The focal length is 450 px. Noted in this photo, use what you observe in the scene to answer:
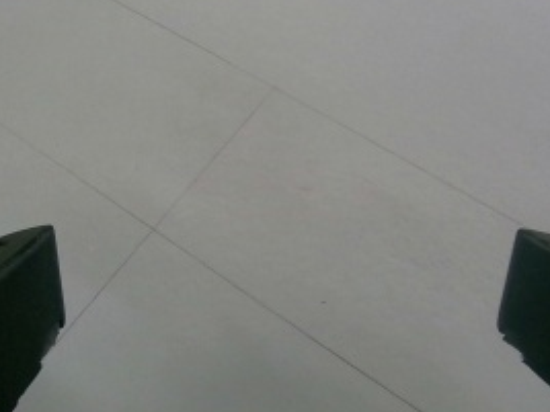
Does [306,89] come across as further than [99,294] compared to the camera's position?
Yes

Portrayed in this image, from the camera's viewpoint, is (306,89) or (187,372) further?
(306,89)

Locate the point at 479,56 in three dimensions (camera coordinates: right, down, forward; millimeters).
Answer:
(106, -78, 244)

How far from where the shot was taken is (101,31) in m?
0.226

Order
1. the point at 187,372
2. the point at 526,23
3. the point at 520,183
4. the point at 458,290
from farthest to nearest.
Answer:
1. the point at 526,23
2. the point at 520,183
3. the point at 458,290
4. the point at 187,372

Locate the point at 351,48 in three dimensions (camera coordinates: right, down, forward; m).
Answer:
(0.039, -0.082, 0.238)

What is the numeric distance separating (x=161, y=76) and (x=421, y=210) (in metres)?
0.138

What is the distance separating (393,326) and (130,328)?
10.1 cm

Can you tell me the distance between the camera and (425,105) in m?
0.226

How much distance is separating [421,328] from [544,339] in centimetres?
9.7

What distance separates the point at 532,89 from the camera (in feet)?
0.780

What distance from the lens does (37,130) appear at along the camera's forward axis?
0.196 metres

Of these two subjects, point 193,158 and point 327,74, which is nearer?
point 193,158

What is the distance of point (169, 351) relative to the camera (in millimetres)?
162

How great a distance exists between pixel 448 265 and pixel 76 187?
16.0 centimetres

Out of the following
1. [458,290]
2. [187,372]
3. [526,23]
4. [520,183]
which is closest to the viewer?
[187,372]

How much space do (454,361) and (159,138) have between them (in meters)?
0.154

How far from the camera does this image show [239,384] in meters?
0.161

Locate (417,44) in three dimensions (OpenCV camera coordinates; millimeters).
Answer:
(74, -85, 244)

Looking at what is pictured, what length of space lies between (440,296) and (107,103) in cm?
17.0

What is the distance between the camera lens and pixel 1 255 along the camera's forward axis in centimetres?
7.4

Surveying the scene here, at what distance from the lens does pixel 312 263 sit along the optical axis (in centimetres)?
18.4

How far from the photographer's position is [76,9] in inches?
9.11
